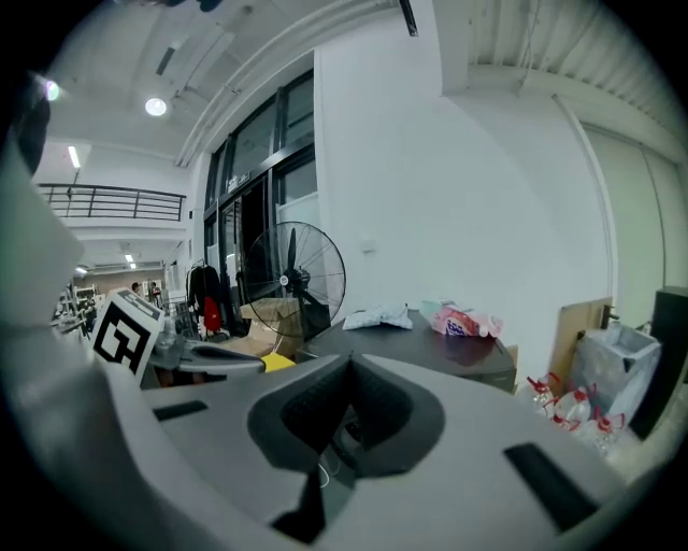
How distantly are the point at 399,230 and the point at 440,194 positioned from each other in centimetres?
36.3

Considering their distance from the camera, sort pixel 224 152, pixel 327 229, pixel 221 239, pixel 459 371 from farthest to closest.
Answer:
pixel 224 152 > pixel 221 239 > pixel 327 229 > pixel 459 371

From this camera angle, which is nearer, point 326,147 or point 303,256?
point 303,256

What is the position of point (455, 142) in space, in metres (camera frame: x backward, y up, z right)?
(-0.802, 0.897, 0.735)

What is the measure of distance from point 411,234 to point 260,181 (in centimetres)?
223.9

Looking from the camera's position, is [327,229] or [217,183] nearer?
[327,229]

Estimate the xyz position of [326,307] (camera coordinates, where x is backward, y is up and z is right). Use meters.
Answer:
(-1.047, -0.218, -0.140)

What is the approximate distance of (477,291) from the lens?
84.0cm

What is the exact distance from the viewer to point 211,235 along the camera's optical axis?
3.044 meters

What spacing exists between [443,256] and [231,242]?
3.121 m

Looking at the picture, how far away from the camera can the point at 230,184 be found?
2334 mm

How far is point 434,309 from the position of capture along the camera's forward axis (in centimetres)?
49.5

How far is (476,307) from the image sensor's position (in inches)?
33.29

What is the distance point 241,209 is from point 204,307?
1791mm

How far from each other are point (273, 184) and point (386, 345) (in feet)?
7.592

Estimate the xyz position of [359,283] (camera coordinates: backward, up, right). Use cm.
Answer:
(-119.6, -7.1, 9.0)

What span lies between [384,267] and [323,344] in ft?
2.423

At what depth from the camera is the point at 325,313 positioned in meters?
1.057

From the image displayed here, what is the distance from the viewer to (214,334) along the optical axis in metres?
2.392

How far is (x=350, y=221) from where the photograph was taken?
3.913ft

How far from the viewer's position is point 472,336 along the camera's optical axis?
393 mm

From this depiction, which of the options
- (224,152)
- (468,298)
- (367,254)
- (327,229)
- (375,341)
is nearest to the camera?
(375,341)

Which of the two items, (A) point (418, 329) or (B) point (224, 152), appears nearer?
(A) point (418, 329)
